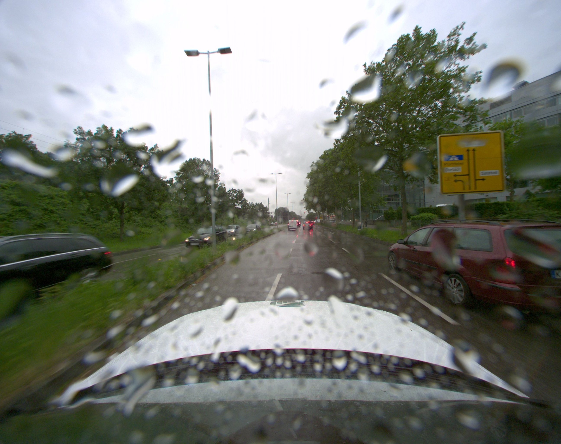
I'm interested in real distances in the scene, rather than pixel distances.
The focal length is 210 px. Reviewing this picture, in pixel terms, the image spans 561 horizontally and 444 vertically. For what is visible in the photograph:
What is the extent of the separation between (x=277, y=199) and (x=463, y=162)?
1191 inches

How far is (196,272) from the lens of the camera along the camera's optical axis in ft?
19.6

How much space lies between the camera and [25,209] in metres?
17.7

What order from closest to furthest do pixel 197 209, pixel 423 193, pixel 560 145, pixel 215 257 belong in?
1. pixel 215 257
2. pixel 423 193
3. pixel 560 145
4. pixel 197 209

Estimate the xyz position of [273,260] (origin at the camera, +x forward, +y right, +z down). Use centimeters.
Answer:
(858, -44, 159)

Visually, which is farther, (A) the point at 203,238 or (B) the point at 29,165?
(B) the point at 29,165

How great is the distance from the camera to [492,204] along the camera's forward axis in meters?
25.9

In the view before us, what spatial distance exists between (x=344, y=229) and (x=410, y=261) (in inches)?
971

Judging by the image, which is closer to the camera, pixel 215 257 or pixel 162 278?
pixel 162 278

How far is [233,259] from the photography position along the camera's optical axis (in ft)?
29.8

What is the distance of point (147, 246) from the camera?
16185 mm

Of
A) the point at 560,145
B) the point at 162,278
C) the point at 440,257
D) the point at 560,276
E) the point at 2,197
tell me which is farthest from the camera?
the point at 2,197

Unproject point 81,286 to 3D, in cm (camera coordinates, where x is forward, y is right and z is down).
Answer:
(381, -369, 118)

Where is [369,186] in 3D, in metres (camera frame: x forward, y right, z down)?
(28.81, 11.75, -4.64)

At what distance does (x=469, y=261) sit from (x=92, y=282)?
6712 mm

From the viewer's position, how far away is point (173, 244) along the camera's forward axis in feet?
62.2

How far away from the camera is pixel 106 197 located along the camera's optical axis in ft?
65.6

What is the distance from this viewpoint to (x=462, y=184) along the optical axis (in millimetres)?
9264

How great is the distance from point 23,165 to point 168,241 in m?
38.3

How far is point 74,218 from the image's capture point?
21.1m

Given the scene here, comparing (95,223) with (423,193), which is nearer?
(423,193)

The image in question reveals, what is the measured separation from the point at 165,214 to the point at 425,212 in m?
41.9

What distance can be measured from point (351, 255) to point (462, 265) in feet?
19.3
